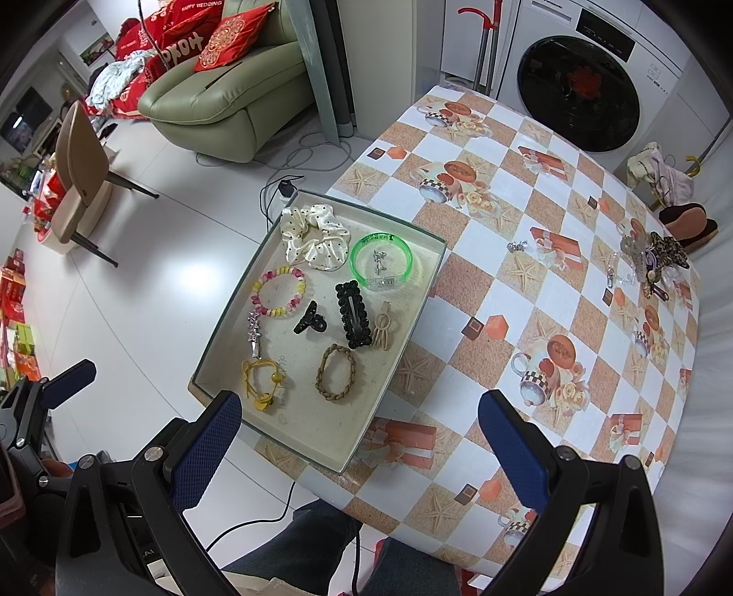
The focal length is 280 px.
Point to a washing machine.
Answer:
[581, 86]

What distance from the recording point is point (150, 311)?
39.80 inches

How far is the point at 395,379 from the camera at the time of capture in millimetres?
317

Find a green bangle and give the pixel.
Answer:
[382, 260]

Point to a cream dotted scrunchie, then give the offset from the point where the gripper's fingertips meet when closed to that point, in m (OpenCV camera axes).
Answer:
(313, 236), offset (-0.061, -0.137, 0.227)

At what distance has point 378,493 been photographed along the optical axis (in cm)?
28.3

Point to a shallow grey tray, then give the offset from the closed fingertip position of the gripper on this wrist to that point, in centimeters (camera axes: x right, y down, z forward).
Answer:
[411, 320], offset (6.0, -2.8, 20.1)

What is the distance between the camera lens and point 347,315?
325 millimetres

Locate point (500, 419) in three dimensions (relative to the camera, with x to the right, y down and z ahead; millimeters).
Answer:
(49, 37, 85)

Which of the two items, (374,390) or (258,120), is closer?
(374,390)

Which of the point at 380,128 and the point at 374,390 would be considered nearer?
the point at 374,390

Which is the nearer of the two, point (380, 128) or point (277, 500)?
point (277, 500)

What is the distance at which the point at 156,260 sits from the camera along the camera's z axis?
3.527ft

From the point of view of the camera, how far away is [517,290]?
32.8cm

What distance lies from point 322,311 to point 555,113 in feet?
3.65

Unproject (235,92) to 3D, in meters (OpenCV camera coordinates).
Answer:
(-0.384, -0.686, 0.611)

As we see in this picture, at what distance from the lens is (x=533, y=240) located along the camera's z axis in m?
0.34

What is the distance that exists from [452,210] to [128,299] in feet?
4.72

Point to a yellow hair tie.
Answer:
[264, 376]

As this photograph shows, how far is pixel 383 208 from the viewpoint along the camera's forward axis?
1.223 feet

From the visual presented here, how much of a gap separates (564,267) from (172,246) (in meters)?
1.41

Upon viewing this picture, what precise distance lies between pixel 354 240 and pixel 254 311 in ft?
0.52

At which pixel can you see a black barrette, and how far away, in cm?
(352,314), 32.5 cm
